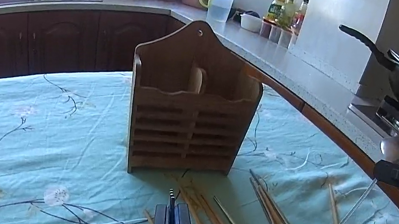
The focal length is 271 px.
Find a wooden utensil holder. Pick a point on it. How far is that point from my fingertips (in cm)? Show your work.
Where the fingertips would meet: at (167, 215), depth ≈ 13.1 cm
Wooden utensil holder: at (193, 106), depth ≈ 31.6 cm
Ahead = object depth − fingertip depth = 31.6 − 13.1 = 18.5 cm
Right of the fingertips ≈ 3.1 cm
Down from the fingertips ≈ -8.1 cm
Straight-line distance = √(ahead² + right² + down²) = √(18.5² + 3.1² + (-8.1)²) = 20.4 cm
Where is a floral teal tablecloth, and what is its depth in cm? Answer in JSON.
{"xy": [11, 152], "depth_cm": 34.9}
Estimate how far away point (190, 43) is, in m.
0.324
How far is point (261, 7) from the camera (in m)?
1.474
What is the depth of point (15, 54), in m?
1.130
